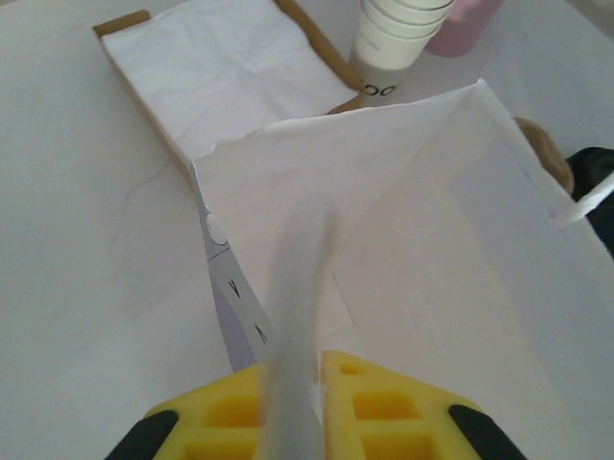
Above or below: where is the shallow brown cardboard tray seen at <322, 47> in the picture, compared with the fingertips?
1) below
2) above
2)
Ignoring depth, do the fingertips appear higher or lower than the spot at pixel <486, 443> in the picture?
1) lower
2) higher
2)
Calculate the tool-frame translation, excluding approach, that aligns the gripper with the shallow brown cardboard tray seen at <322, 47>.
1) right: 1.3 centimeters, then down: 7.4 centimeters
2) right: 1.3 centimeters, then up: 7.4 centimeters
2)
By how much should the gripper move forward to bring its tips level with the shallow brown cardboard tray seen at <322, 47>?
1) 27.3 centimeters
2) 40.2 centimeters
2)
